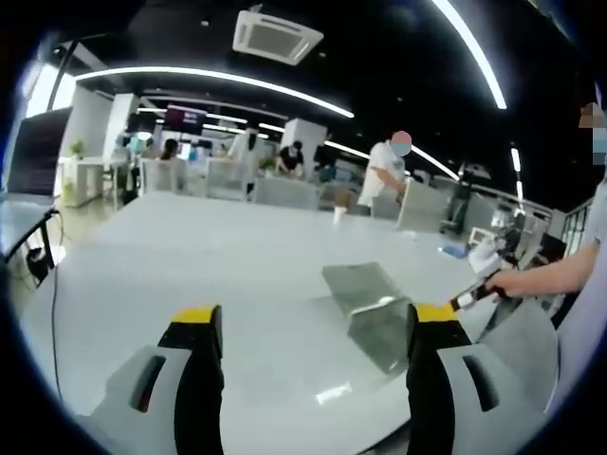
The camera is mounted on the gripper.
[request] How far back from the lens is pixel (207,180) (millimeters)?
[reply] Looks like 1814 millimeters.
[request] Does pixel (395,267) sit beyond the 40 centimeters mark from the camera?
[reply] Yes.
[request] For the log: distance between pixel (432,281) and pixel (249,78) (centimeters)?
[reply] Close to 409.4 centimeters.
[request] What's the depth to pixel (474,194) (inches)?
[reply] Roughly 162.8 inches.
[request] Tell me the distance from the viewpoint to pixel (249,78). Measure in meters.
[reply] Roughly 3.015 meters from the viewpoint.
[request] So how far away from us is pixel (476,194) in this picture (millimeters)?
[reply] Depth: 4091 millimeters.
